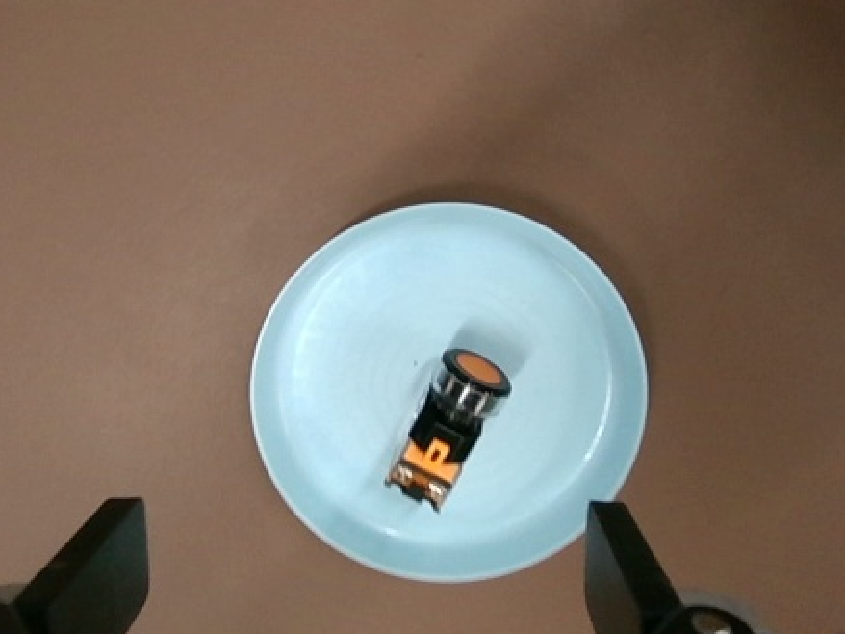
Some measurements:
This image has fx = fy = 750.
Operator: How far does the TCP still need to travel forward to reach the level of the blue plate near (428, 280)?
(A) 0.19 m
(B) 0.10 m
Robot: A
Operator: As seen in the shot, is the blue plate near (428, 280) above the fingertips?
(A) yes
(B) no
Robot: A
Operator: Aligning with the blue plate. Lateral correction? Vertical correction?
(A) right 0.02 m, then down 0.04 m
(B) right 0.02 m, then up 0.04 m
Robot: B
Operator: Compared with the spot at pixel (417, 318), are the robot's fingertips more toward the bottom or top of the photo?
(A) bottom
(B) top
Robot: A
